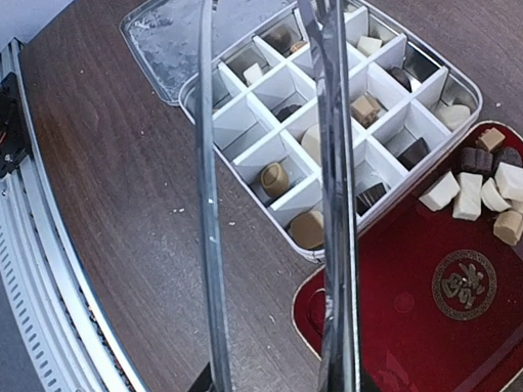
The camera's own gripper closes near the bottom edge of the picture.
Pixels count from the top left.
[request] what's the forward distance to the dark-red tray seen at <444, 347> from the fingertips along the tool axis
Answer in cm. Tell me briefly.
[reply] 9.5 cm in the pointing direction.
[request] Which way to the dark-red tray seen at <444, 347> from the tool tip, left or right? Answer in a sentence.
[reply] That's right.
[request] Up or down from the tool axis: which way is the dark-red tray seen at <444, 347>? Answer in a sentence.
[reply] Shift down.
